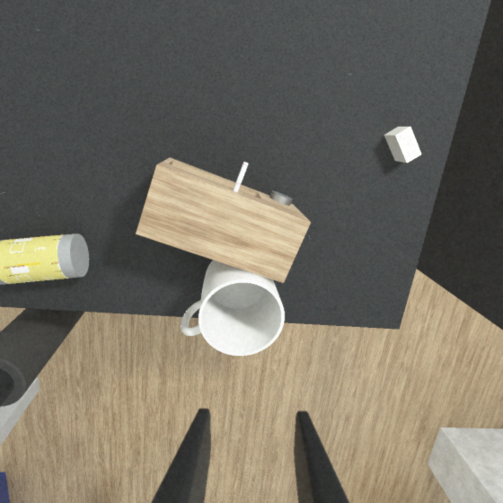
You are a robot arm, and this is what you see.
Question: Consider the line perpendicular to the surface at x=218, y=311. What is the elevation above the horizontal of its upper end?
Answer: 2°

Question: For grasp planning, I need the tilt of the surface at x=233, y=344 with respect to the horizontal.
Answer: 90°

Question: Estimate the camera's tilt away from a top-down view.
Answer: 20°

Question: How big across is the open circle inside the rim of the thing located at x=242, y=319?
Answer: 0.093 m

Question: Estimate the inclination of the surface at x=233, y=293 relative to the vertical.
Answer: 90°

